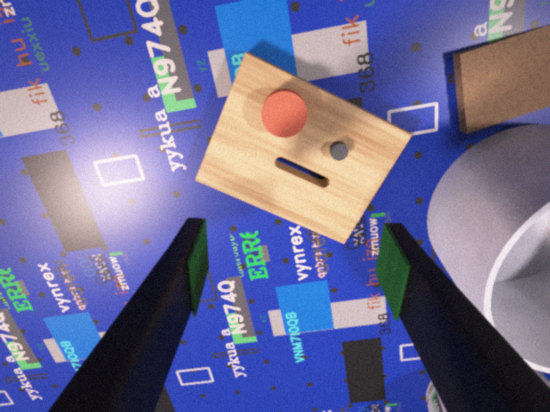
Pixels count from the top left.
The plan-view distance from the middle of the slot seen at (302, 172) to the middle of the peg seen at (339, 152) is 2.4 centimeters.
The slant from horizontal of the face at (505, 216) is 90 deg.
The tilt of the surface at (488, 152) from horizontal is 87 deg.
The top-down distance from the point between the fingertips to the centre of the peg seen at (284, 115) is 4.4 centimeters.
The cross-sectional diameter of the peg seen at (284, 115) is 2.3 centimeters.
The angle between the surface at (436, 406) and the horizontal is 83 deg.
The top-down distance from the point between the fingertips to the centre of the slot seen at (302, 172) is 1.1 centimeters.
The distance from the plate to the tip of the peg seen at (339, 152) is 0.6 centimeters.
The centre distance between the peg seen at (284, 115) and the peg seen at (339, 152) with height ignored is 3.6 centimeters.
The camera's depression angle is 66 deg.
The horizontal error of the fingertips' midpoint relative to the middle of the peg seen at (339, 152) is 3.4 centimeters.
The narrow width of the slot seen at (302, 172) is 0.7 centimeters.
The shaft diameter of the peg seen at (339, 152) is 0.9 centimeters.
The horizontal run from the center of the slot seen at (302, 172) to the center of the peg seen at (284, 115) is 3.6 centimeters.
